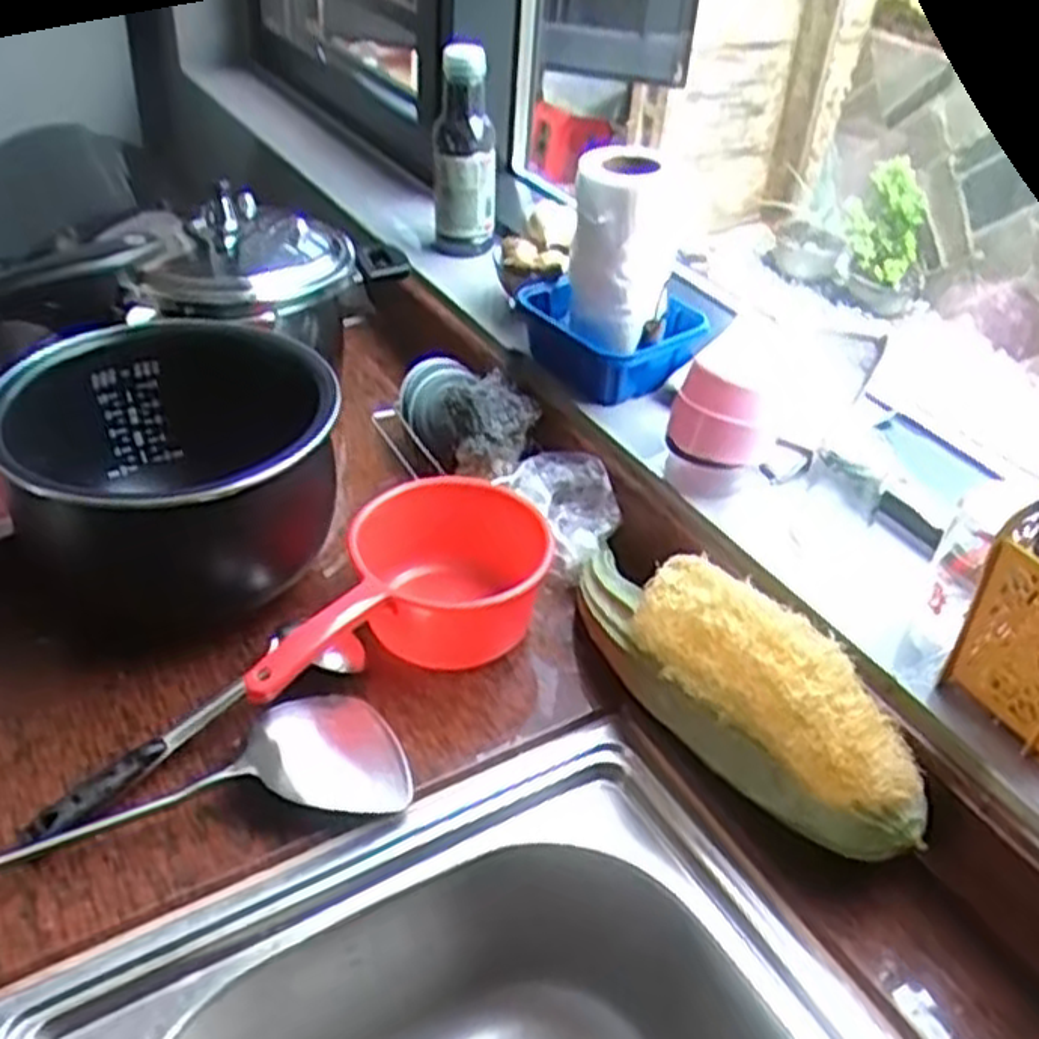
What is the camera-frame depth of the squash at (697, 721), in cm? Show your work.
Edge pixels: (578, 584), (924, 849)
Actual size parallel to the image plane ≈ 27.6 cm
Apparent size = √((924 − 578)² + (849 − 584)²) = 436 px
Focal length ≈ 980 px
Distance from the camera = focal length × actual size ÷ apparent size = 980 × 27.6 ÷ 436 = 62.0 cm
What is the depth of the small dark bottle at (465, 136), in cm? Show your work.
Edge pixels: (464, 41), (464, 255)
Actual size parallel to the image plane ≈ 21.9 cm
Apparent size = 255 − 41 = 214 px
Distance from the camera = focal length × actual size ÷ apparent size = 980 × 21.9 ÷ 214 = 100.3 cm
